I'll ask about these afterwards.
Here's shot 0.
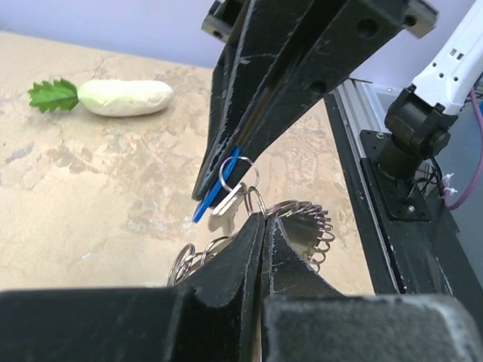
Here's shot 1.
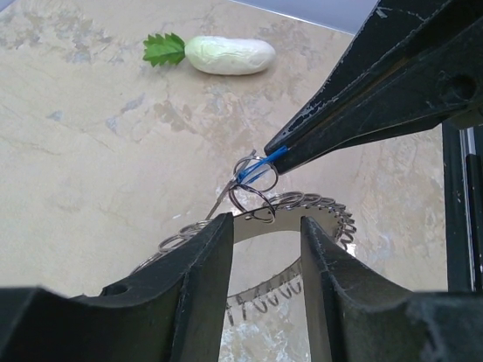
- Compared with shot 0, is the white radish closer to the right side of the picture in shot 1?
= yes
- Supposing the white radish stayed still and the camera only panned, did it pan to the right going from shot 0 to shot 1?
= no
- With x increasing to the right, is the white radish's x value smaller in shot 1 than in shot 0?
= no
